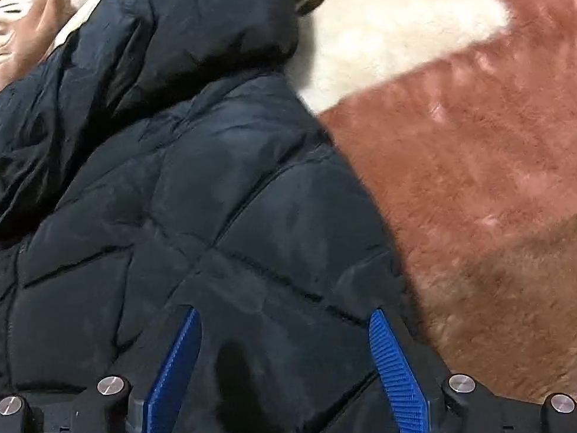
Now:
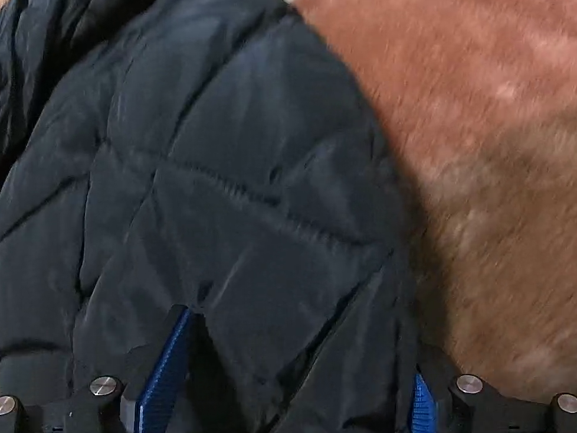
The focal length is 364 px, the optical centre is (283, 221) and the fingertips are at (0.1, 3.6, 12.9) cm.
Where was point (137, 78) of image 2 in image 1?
[185, 168]
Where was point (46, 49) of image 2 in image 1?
[90, 114]
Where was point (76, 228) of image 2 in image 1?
[116, 291]
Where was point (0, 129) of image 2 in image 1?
[37, 178]
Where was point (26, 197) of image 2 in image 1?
[63, 251]
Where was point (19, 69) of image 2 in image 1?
[60, 125]
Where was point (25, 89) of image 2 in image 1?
[64, 146]
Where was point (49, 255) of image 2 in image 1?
[85, 309]
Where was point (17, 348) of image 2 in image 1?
[41, 387]
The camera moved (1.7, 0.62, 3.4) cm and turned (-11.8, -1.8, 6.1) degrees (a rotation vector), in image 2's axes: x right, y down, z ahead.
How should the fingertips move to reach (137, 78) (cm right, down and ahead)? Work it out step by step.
Same point in image 1: (185, 168)
Lens distortion: too large to triangulate
Depth by eye ≈ 14.9 cm
Right of the camera ≈ -6.7 cm
Down from the camera ≈ -6.6 cm
From the fingertips = (right, down, depth) - fingertips = (-6.7, -6.6, 14.9) - (0.1, 3.6, 12.9) = (-6.8, -10.2, 2.0) cm
Would closing now pinch that exact spot? no
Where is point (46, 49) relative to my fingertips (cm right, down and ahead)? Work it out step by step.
Same point in image 1: (90, 114)
Lens distortion: too large to triangulate
Depth by eye ≈ 20.3 cm
Right of the camera ≈ -17.5 cm
Down from the camera ≈ -12.7 cm
From the fingertips = (right, down, depth) - fingertips = (-17.5, -12.7, 20.3) - (0.1, 3.6, 12.9) = (-17.6, -16.3, 7.4) cm
Would closing now pinch that exact spot? no
